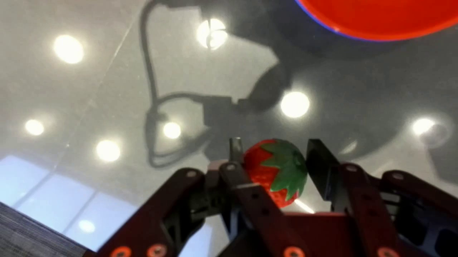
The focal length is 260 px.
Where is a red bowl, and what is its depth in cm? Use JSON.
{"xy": [368, 20], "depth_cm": 16.6}
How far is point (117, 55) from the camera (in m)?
0.232
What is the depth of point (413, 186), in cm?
11.1
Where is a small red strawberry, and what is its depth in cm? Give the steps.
Position in the image: (274, 166)
Edges: (255, 145), (302, 191)
Apparent size = √((302 − 255)² + (191 − 145)²) = 66 px
Actual size ≈ 3.9 cm
Depth = focal length × actual size / apparent size = 260 × 3.9 / 66 = 15.4 cm
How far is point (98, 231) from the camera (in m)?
0.344
